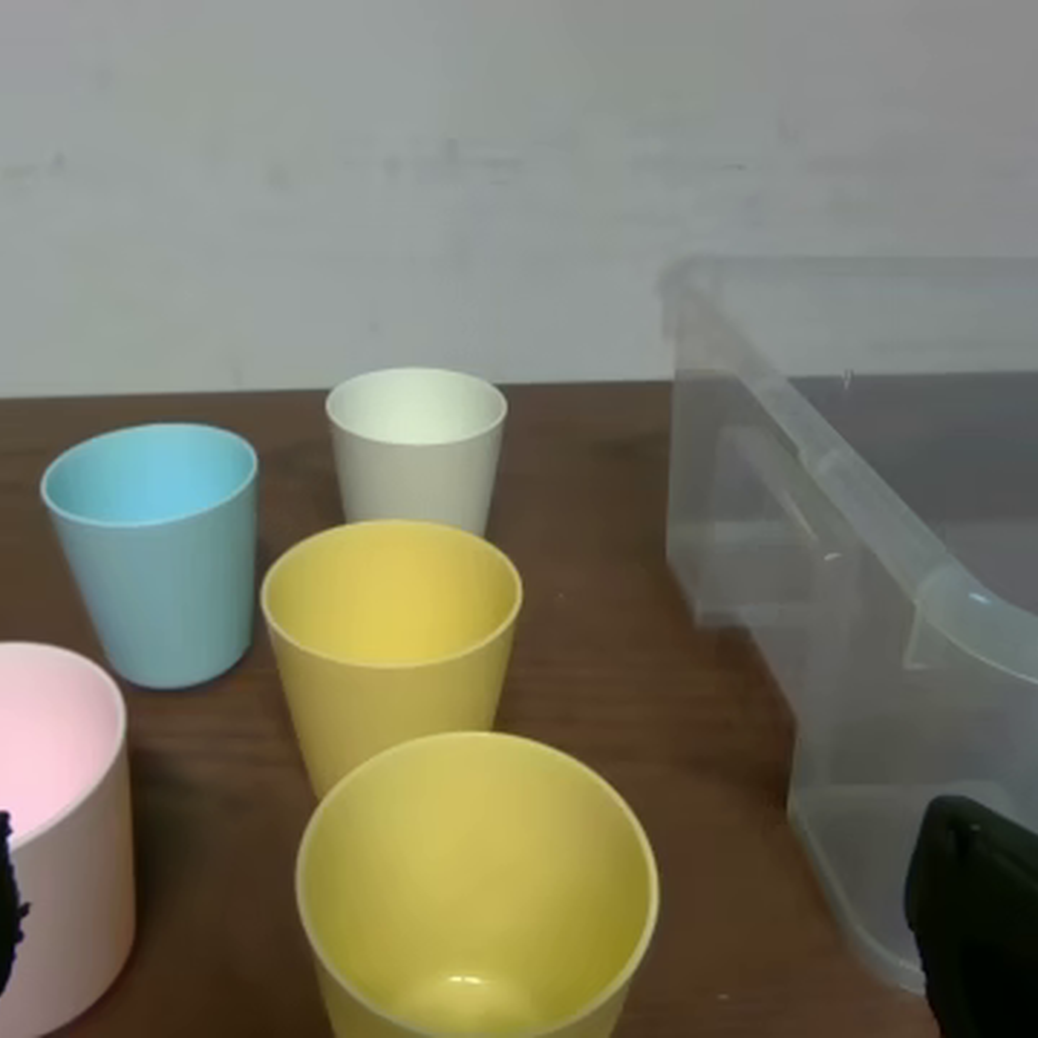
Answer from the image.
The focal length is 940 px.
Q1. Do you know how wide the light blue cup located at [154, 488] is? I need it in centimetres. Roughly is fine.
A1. 7

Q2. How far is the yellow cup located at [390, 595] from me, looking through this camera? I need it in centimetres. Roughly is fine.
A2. 32

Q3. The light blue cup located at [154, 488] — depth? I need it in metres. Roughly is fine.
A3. 0.36

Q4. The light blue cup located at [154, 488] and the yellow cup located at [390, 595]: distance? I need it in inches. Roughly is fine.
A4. 4

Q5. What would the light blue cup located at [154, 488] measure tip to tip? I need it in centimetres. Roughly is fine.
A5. 10

